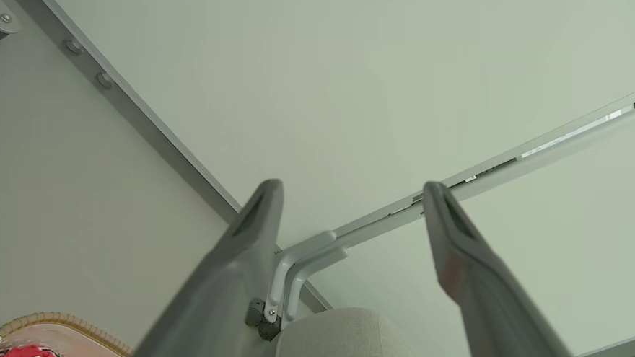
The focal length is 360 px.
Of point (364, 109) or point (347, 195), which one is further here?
point (347, 195)

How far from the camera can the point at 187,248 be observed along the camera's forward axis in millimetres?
794

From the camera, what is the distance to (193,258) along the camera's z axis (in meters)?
0.795

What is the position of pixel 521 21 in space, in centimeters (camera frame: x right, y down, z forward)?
(38.9, -30.1, 63.3)

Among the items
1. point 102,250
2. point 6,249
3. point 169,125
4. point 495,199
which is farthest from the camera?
point 495,199

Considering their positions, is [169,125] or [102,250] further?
[169,125]

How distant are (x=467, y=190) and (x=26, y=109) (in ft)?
2.997

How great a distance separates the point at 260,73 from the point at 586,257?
1046 mm

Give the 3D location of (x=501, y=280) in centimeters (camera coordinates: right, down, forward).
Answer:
(3.7, 2.1, 6.9)

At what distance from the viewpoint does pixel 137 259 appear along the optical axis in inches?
26.52

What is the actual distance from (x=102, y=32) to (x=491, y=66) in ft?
2.501

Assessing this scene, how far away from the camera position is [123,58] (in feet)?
2.318

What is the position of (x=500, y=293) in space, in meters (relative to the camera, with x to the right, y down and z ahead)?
(0.036, 0.023, 0.067)

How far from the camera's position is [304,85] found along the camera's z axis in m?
0.723

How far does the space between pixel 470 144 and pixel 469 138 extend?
0.054ft

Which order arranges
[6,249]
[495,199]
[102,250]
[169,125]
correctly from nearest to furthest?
[6,249], [102,250], [169,125], [495,199]

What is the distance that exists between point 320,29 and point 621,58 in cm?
62.2

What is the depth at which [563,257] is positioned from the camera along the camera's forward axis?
97.9 cm

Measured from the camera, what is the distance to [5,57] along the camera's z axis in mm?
612

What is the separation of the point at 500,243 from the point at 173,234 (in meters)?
0.839

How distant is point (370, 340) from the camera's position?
658 mm

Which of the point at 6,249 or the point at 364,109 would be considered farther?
the point at 364,109

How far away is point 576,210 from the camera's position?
88.3 centimetres
